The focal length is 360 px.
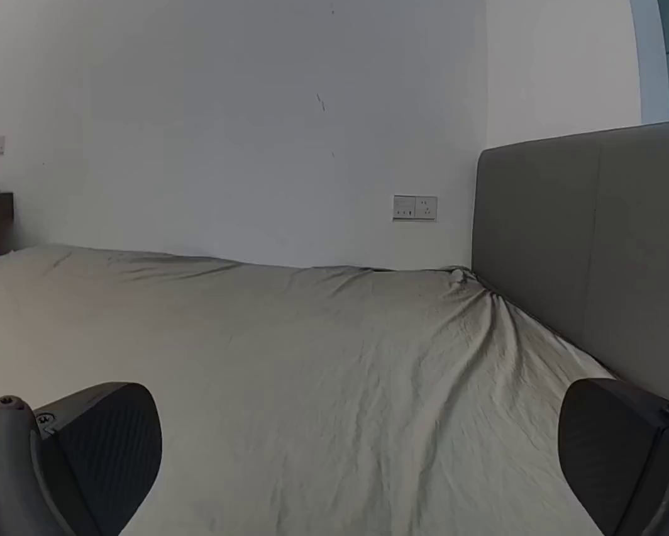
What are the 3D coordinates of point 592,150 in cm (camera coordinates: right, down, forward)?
(54.8, -23.3, 59.4)

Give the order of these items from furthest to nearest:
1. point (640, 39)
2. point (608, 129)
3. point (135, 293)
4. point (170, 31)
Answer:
point (170, 31), point (135, 293), point (608, 129), point (640, 39)

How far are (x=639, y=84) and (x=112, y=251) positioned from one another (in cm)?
187.8

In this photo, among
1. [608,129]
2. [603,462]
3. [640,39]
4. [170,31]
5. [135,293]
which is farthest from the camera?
[170,31]

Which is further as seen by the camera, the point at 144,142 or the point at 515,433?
the point at 144,142

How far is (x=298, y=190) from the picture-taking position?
1354 mm

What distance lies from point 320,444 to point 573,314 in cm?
61.3

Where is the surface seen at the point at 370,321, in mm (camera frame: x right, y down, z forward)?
(90, 138, 917)

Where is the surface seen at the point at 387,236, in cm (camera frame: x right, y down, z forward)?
(21.0, -12.2, 139.8)

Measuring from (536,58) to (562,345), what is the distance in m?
0.858

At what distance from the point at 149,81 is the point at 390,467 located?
5.126 feet

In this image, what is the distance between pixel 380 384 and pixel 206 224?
1038 mm

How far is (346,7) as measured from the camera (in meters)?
1.168

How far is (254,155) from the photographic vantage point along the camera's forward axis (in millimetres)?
1320

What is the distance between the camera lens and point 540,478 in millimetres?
372

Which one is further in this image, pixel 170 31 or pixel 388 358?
pixel 170 31

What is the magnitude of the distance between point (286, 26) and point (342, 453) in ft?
4.677

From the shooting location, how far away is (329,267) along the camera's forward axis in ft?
4.694

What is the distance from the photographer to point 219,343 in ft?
2.461

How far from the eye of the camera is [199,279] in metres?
1.172

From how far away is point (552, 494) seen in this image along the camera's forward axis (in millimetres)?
342

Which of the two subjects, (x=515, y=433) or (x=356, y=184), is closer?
(x=515, y=433)

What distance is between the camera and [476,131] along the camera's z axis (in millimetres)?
1289
